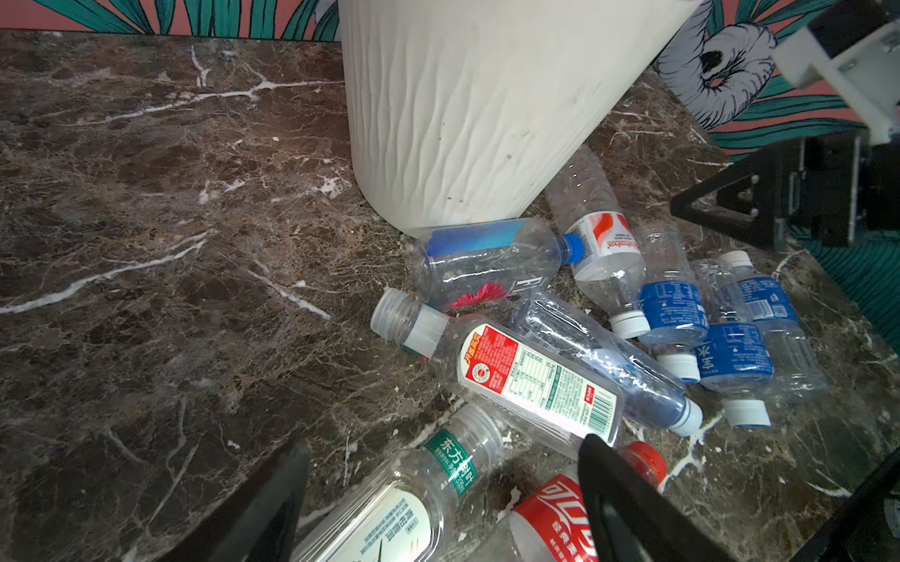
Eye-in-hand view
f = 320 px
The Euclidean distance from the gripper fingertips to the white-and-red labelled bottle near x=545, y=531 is 17 cm.
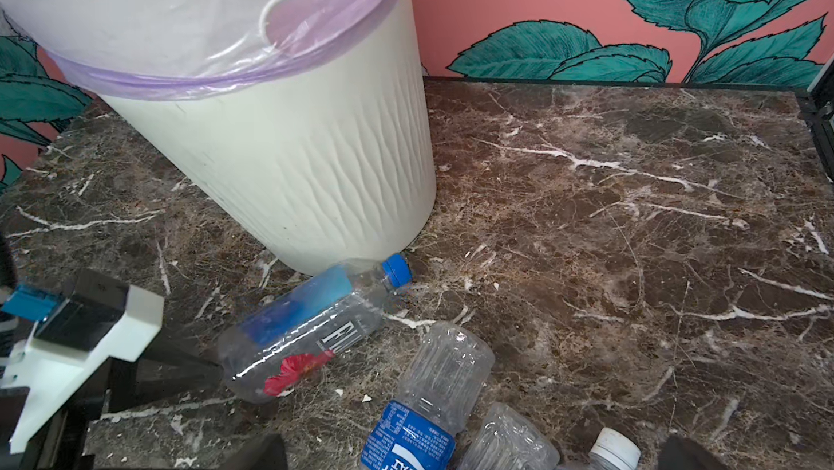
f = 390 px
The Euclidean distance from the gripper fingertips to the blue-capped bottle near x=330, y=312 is 28 cm.
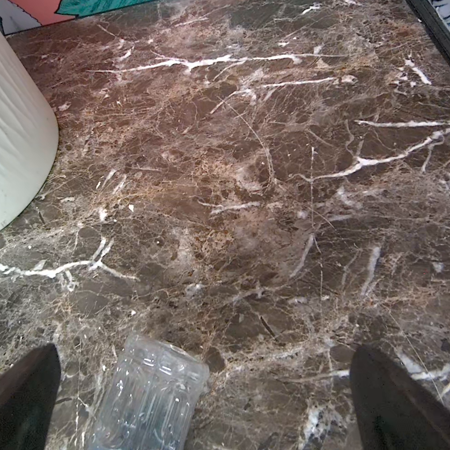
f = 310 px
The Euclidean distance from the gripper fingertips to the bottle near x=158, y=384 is 12 cm.
